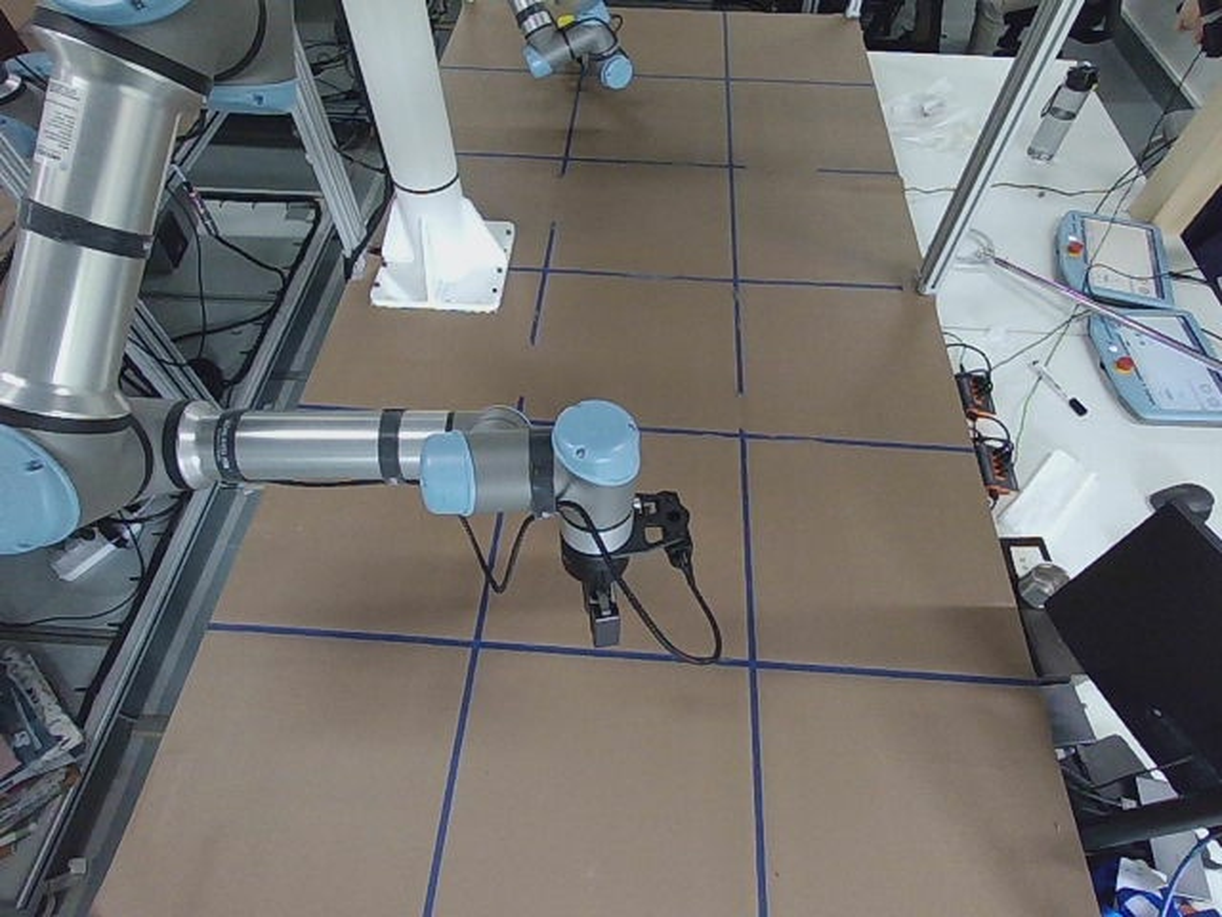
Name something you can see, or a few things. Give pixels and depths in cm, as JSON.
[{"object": "long metal grabber stick", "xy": [990, 255], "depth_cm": 167.0}, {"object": "black monitor", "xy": [1146, 616], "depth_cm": 82.3}, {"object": "clear water bottle", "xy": [1056, 119], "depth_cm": 183.0}, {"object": "stack of magazines", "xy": [41, 770], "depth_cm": 151.9}, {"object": "aluminium frame post", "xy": [963, 214], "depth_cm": 126.6}]
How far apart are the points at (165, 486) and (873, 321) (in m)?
1.23
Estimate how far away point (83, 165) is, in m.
0.54
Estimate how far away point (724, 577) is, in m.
1.08
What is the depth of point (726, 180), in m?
1.67
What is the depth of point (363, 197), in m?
1.38
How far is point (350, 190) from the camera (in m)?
1.36
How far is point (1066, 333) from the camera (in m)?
1.52
